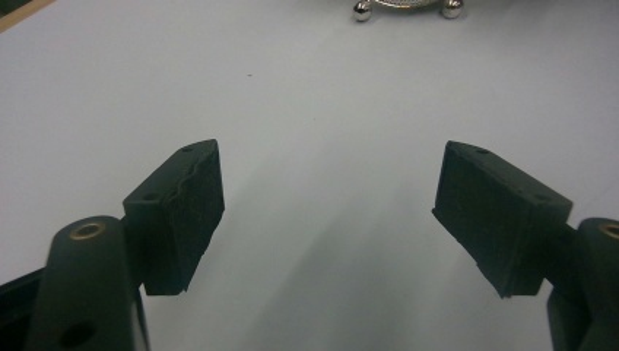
camera depth of the surface at [212, 240]: 14 cm.
less depth (the surface at [3, 228] vs the surface at [453, 180]): The surface at [453, 180].
the surface at [114, 63] distance from lens: 24 cm.
farther object (the surface at [418, 158] | the surface at [206, 50]): The surface at [206, 50].
range to the surface at [216, 37]: 24 cm.
d(the surface at [216, 37], the surface at [453, 180]): 21 cm.
the surface at [3, 228] to the surface at [206, 50] dist: 16 cm.
